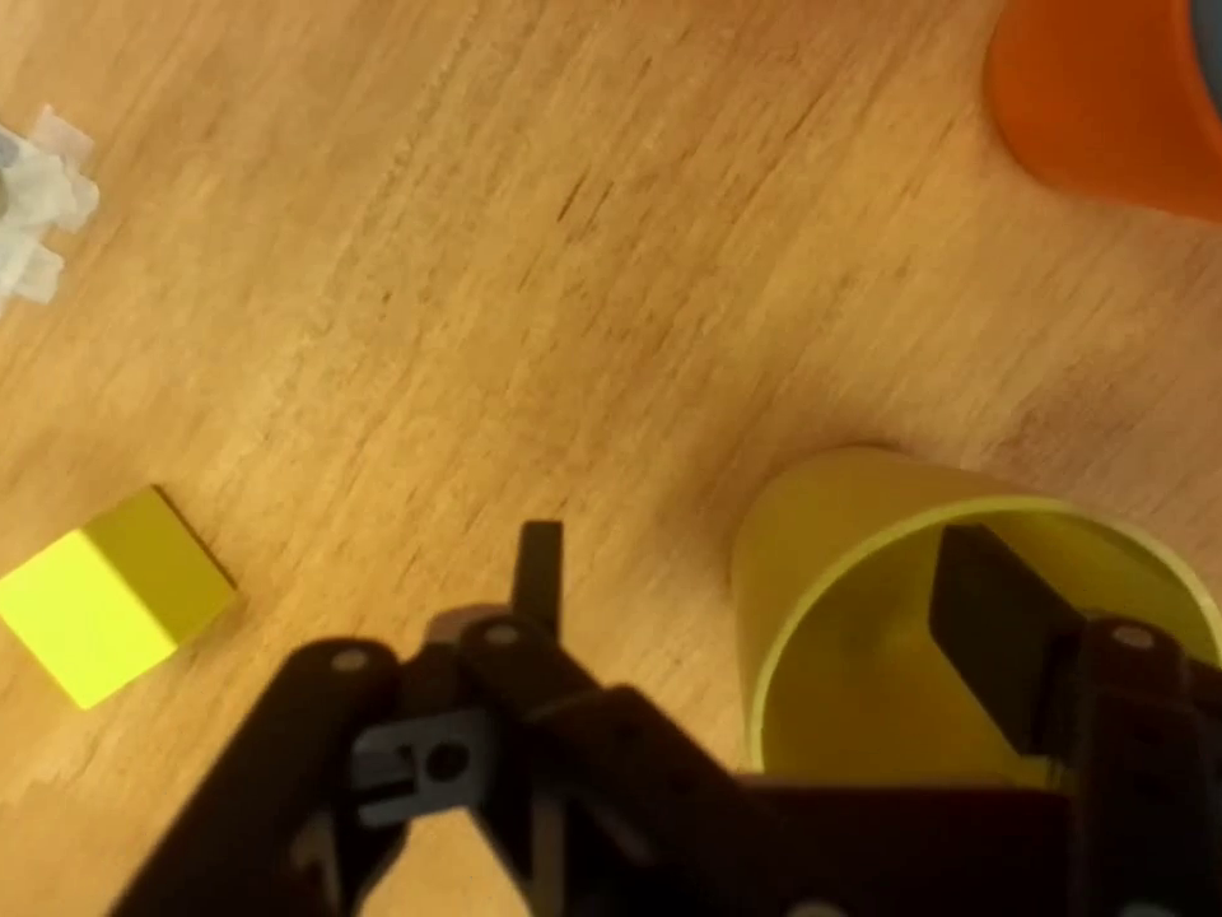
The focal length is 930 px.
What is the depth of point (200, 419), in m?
0.22
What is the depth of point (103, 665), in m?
0.20
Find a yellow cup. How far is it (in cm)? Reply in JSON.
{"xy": [817, 521], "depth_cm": 16.8}
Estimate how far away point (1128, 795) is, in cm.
8.5
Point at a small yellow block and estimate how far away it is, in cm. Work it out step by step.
Pixel: (108, 597)
Edges: (69, 532), (157, 665)
Size in the image = sqrt((157 - 69)**2 + (665 - 532)**2) = 159 px
Actual size ~ 3.4 cm
Distance = focal length * actual size / size in the image = 930 * 3.4 / 159 = 19.9 cm
